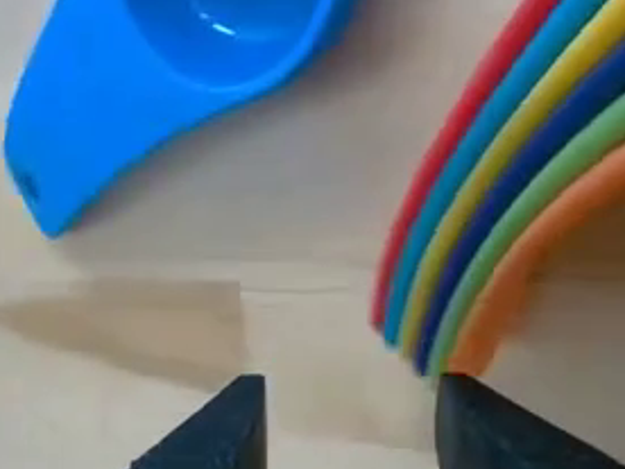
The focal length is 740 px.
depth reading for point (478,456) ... 0.086 m.
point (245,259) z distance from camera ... 0.172 m.
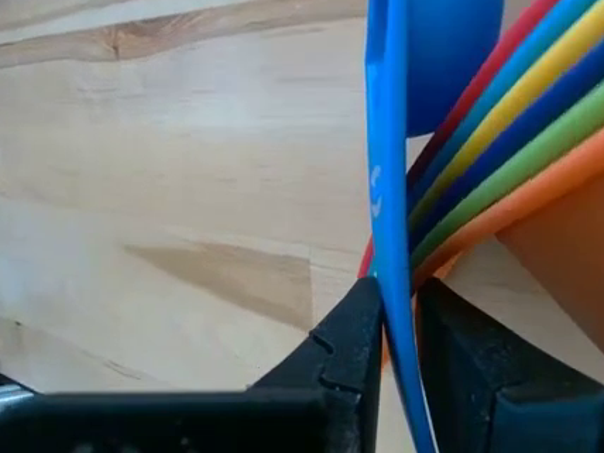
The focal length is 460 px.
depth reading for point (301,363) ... 0.066 m.
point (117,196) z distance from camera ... 0.239 m.
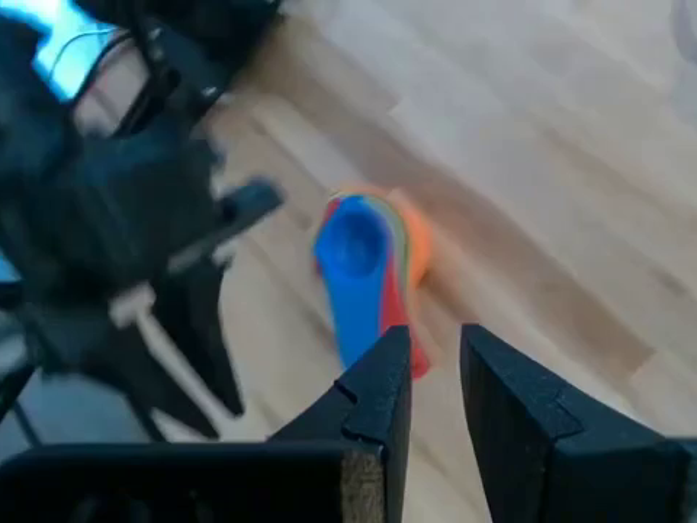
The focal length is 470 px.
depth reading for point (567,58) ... 0.334 m.
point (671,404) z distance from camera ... 0.295 m.
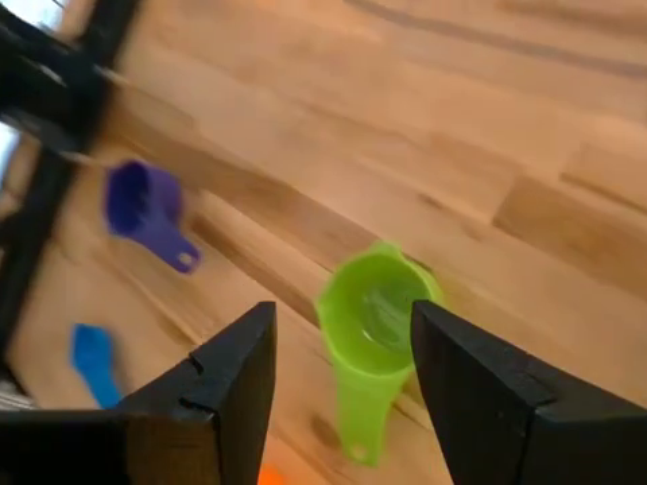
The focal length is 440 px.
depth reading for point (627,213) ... 0.259 m.
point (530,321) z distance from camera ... 0.278 m.
